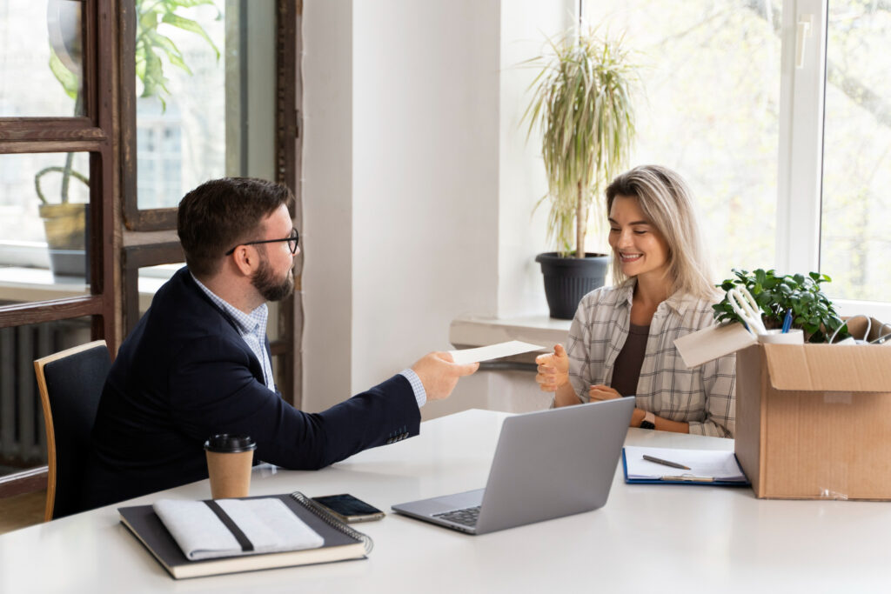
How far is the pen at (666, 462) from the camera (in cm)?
385.0
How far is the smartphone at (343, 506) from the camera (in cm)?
353.5
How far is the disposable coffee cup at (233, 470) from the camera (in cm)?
353.9
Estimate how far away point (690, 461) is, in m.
3.849
